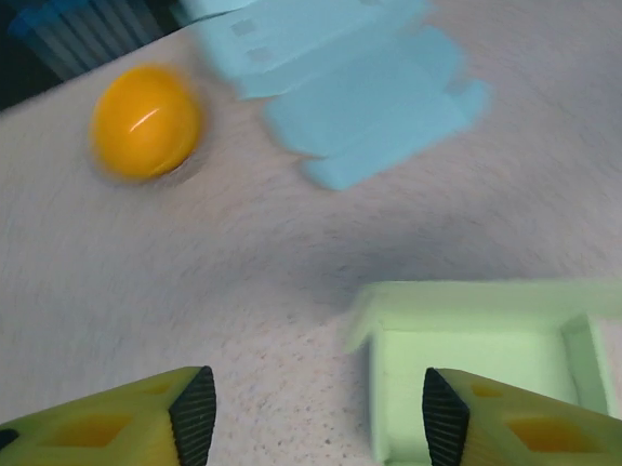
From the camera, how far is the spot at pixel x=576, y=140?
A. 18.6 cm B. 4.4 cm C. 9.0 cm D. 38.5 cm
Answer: D
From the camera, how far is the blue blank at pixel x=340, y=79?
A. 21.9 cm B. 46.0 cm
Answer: B
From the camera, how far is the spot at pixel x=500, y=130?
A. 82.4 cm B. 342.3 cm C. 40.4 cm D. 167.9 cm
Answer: C
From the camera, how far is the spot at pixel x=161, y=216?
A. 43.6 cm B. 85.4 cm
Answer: A
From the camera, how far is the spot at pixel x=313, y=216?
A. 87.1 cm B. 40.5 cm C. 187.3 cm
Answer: B
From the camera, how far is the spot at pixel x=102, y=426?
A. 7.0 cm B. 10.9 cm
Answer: A
